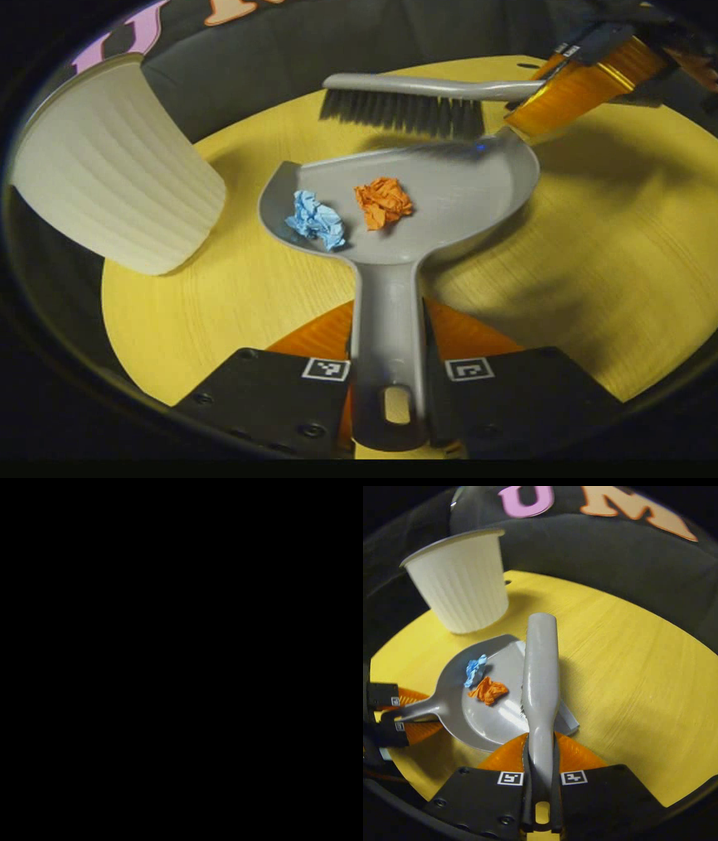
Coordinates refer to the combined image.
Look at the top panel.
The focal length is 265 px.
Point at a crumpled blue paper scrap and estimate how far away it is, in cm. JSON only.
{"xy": [315, 219], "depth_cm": 20.0}
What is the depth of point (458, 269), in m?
0.174
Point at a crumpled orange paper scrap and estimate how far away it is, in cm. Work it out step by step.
Position in the image: (383, 201)
Opposite edges: (362, 211), (406, 194)
Apparent size = √((406 − 362)² + (211 − 194)²) = 47 px
Actual size ≈ 3.7 cm
Distance = focal length × actual size ÷ apparent size = 265 × 3.7 ÷ 47 = 20.9 cm
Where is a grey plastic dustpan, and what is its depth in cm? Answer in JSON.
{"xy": [447, 198], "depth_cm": 20.9}
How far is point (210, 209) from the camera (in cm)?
23.8
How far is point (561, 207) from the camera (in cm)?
18.9
